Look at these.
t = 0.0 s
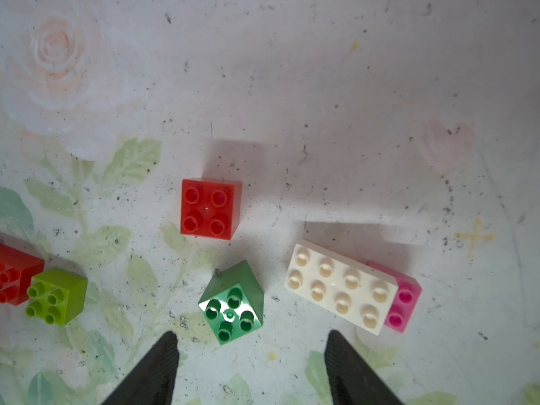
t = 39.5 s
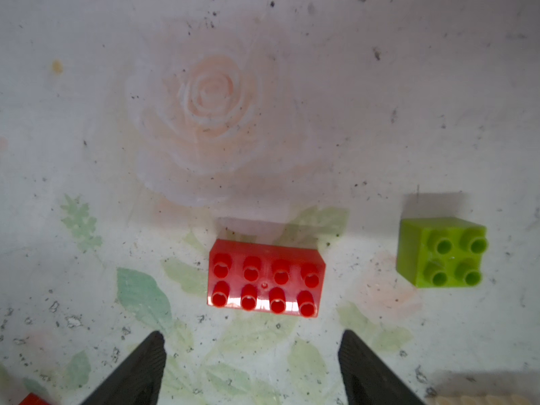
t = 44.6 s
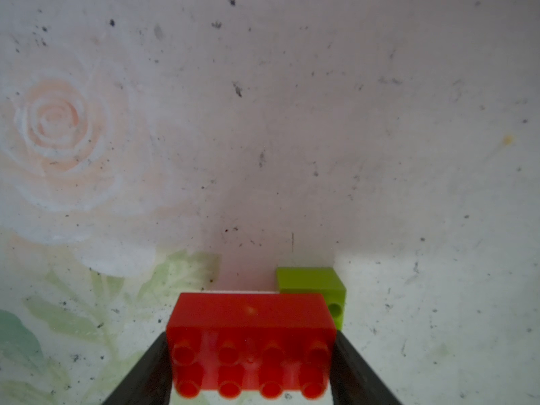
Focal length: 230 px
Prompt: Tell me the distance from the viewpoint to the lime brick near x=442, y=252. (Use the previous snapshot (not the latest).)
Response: Somewhere near 0.123 m.

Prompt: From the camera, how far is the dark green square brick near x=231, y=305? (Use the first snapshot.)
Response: 0.141 m, roughly.

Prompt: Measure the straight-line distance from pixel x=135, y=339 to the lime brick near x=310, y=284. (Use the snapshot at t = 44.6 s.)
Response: Straight line: 0.112 m.

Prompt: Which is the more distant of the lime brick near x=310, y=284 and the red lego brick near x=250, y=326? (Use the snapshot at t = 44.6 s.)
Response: the lime brick

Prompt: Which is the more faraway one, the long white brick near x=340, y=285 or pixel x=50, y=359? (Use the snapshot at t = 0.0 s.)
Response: pixel x=50, y=359

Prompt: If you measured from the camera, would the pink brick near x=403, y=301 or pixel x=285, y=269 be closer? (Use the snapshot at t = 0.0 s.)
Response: The pink brick near x=403, y=301, I think.

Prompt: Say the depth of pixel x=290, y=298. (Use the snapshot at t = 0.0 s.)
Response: The depth is 0.182 m.

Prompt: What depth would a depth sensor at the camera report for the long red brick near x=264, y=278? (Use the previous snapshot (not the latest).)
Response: Its depth is about 0.125 m.

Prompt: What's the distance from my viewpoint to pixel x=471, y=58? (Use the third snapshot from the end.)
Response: That's 0.160 m.

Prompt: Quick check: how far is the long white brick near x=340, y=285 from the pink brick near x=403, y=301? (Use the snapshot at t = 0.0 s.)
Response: They're about 0.041 m apart.

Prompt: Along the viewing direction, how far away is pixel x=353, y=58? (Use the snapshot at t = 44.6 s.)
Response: It's about 0.105 m away.

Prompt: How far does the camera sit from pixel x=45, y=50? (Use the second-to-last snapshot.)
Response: Close to 0.118 m.

